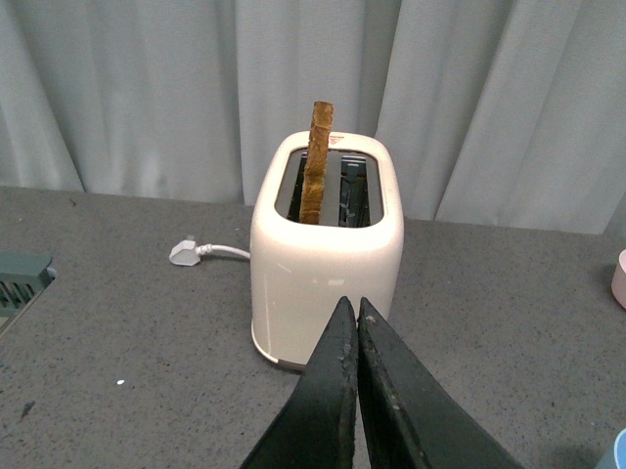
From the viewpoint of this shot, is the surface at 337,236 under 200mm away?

nope

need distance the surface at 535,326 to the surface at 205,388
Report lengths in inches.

roughly 14.6in

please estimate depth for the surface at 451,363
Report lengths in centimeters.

roughly 40.3cm

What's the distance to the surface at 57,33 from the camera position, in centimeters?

roughly 51.5cm

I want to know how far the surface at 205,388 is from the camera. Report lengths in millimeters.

roughly 366mm

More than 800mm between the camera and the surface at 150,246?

nope

